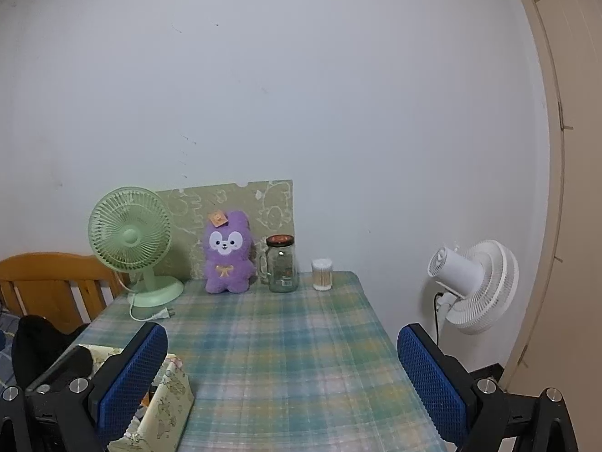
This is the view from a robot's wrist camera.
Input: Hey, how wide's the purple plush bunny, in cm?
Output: 13.0 centimetres
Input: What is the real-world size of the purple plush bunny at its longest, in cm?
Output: 22.0 centimetres
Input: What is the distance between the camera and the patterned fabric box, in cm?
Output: 28.4 centimetres
